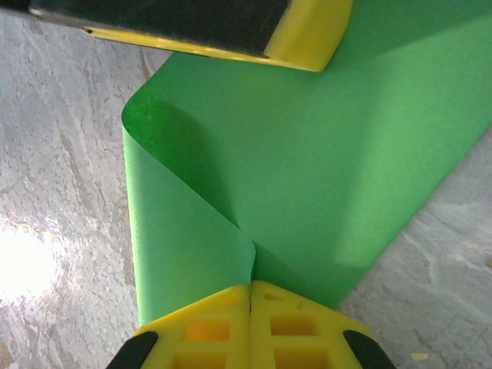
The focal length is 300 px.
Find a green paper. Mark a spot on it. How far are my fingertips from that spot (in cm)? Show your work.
Where the fingertips would meet: pixel (250, 298), depth: about 9.3 cm
Green paper: pixel (315, 163), depth: about 8.8 cm
Ahead = object depth - fingertip depth = 8.8 - 9.3 = -0.5 cm
Right of the fingertips: about 1.9 cm
Down from the fingertips: about -4.2 cm
Distance = sqrt(ahead^2 + right^2 + down^2) = sqrt((-0.5)^2 + 1.9^2 + (-4.2)^2) = 4.6 cm
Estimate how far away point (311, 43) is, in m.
0.07
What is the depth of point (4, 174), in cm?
16.6
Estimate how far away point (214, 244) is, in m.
0.10
